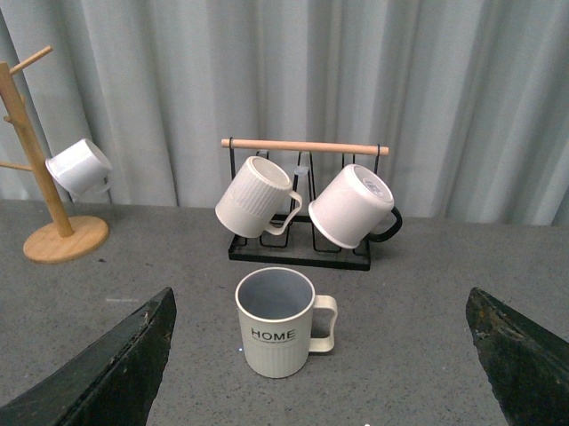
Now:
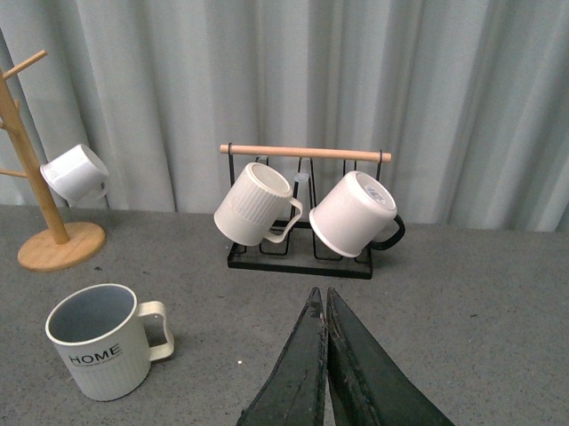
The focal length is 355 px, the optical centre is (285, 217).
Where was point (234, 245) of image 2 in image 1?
[235, 237]
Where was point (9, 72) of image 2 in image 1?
[15, 68]
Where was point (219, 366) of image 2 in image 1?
[220, 353]
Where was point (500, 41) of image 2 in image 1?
[496, 37]
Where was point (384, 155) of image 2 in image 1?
[382, 149]
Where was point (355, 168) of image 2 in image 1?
[353, 161]
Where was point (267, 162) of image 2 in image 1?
[267, 156]
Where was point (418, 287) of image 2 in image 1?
[415, 278]
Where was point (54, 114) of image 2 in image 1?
[58, 110]
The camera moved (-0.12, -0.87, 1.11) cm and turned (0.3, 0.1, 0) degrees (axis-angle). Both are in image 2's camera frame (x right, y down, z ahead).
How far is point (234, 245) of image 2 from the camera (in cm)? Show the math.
Same point in image 1: (235, 237)
Lens distortion: small
With the camera's turn undone = (235, 237) rotated by (-0.3, -0.1, 0) degrees = (234, 239)
Shift in y = 239 - 245 = -6 px, too small to triangulate
Estimated depth ≈ 58.6 cm
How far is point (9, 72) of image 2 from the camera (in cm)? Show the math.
Same point in image 1: (15, 68)
Lens distortion: small
With the camera's turn undone = (15, 68) rotated by (-0.3, -0.1, 0) degrees = (15, 70)
Shift in x = 15 - 9 = 6 px, too small to triangulate
Estimated depth ≈ 45.4 cm
